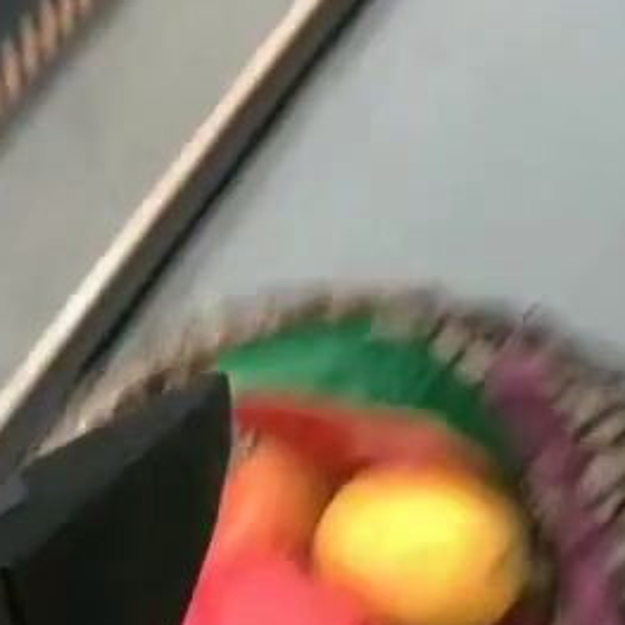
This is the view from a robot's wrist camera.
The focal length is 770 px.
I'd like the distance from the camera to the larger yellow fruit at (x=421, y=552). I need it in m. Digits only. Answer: 0.234
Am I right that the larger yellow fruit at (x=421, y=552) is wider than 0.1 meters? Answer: no
